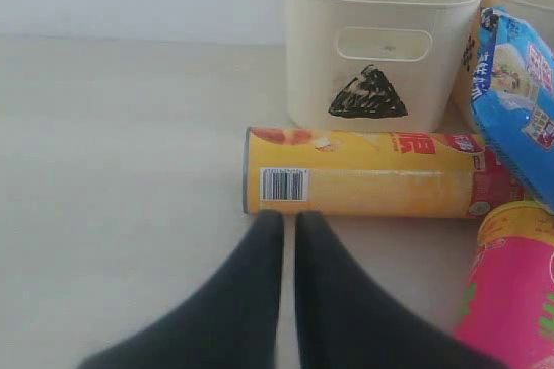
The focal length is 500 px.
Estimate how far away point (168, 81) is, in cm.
57.4
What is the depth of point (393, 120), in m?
0.472
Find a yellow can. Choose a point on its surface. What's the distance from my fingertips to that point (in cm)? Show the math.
Where the fingertips would meet: pixel (303, 262), depth ≈ 12.0 cm
Yellow can: pixel (370, 176), depth ≈ 33.8 cm
Forward = object depth - fingertip depth = 33.8 - 12.0 = 21.8 cm
Right of the fingertips ≈ 4.9 cm
Down from the fingertips ≈ 0.0 cm
Total distance = √(forward² + right² + down²) = √(21.8² + 4.9² + 0.0²) = 22.3 cm
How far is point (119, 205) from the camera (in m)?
0.393
